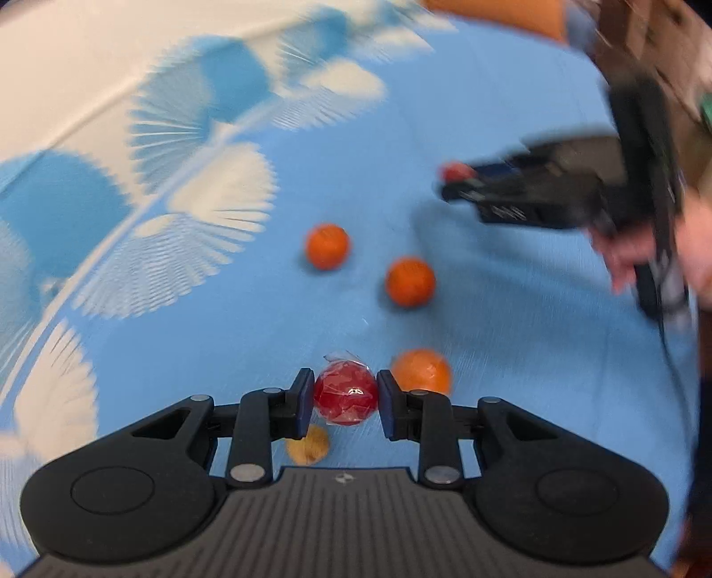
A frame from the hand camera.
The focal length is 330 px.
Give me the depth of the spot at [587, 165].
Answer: 0.155 metres
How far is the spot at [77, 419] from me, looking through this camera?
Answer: 0.197 metres
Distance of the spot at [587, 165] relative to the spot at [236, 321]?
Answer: 0.269 metres
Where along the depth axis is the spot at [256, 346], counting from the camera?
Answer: 0.228 metres
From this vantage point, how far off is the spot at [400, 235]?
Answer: 0.272 metres
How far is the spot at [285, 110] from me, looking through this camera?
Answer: 0.418 metres
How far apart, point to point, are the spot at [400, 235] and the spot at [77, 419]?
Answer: 0.325 metres
